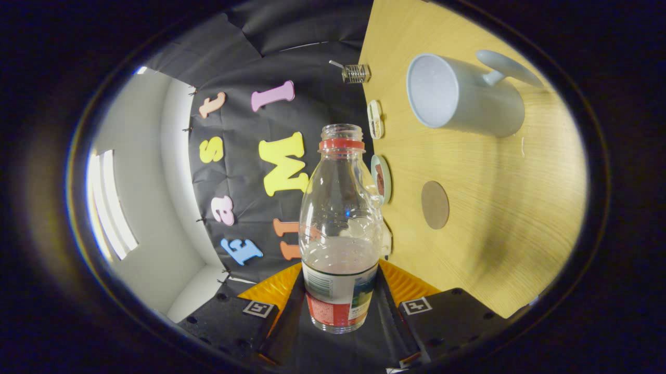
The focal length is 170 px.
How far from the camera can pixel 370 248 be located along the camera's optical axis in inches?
4.03

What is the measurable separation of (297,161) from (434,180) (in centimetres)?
71.8

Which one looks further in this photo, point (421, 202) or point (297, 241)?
point (297, 241)

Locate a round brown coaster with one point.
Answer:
[435,204]

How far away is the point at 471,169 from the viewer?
0.20m

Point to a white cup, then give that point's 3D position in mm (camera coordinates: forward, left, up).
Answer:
[463, 98], at (95, -110, 95)

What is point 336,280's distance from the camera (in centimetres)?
9.6

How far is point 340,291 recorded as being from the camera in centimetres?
9.7

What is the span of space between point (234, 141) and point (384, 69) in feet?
3.22

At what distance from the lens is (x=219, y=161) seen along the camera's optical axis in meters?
0.98

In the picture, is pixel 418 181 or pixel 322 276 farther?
pixel 418 181

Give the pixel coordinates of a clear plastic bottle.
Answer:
(341, 208)

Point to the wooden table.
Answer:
[499, 218]

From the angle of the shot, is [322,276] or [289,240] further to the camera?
[289,240]

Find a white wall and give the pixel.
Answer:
[151,208]

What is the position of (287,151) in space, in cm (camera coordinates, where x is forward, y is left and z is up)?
(87.3, 27.0, 25.9)

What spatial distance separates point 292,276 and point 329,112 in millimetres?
876

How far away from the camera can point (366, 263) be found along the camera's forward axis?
0.10 metres

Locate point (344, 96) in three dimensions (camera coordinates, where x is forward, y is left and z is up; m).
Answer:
(0.762, -0.036, 0.583)

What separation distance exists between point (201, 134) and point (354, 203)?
1482 mm

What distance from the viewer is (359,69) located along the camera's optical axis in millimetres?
502

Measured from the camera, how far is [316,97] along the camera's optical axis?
778 mm
